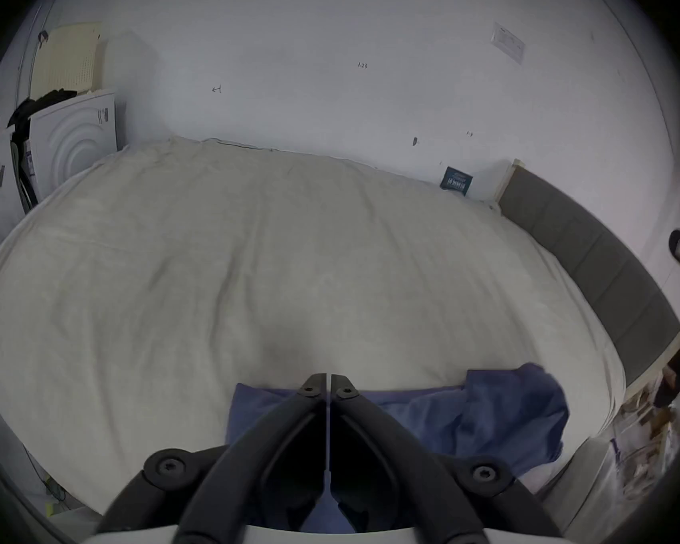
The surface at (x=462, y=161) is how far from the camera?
Somewhere near 100.6 cm.
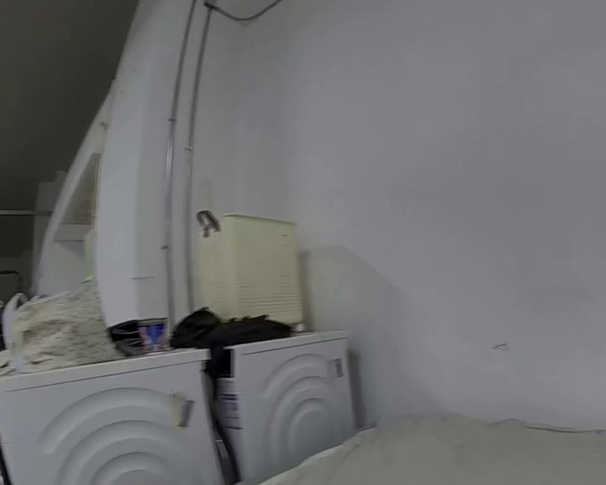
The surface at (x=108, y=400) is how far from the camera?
Somewhere near 74.0 cm.
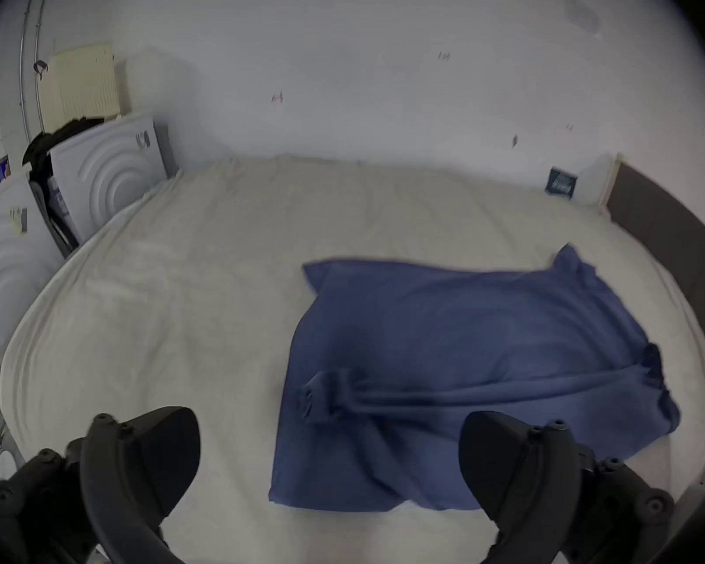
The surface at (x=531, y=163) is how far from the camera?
Somewhere near 83.5 cm.
